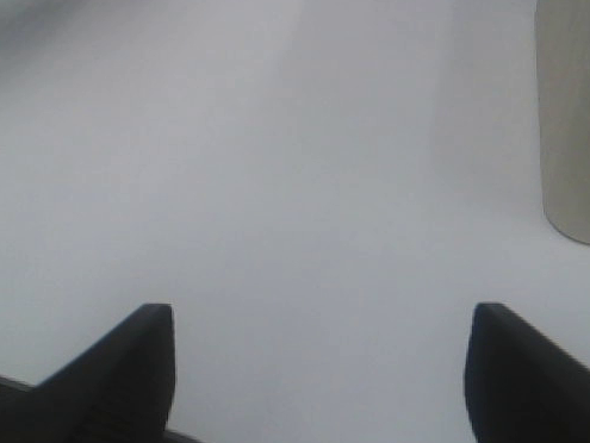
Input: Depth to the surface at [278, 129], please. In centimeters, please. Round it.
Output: Estimated at 50 centimeters.
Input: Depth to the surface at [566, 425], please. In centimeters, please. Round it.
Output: Estimated at 8 centimeters.
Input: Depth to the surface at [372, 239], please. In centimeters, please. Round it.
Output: Estimated at 43 centimeters.
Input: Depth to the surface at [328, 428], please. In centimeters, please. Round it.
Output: Estimated at 35 centimeters.
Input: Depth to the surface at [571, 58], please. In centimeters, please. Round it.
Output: Estimated at 39 centimeters.
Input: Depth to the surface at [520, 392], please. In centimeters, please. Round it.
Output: Estimated at 10 centimeters.
